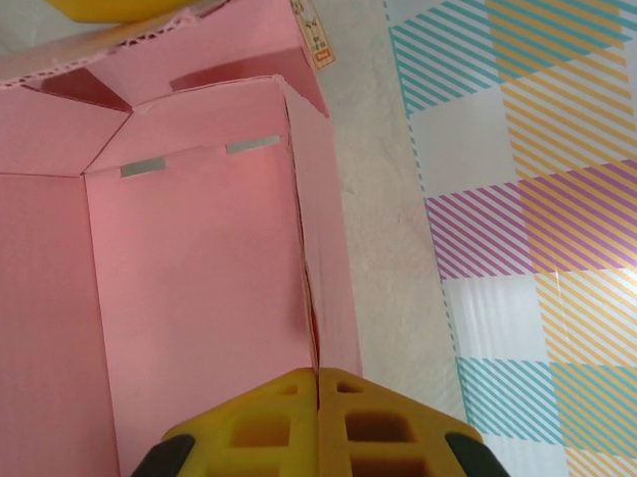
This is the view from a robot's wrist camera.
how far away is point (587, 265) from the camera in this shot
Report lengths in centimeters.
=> About 34.3 cm.
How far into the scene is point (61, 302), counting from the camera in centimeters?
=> About 13.8 cm.
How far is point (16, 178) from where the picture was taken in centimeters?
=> About 13.3 cm.
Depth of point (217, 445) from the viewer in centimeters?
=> About 6.0 cm.
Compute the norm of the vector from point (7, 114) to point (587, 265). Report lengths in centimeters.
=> About 39.6 cm.
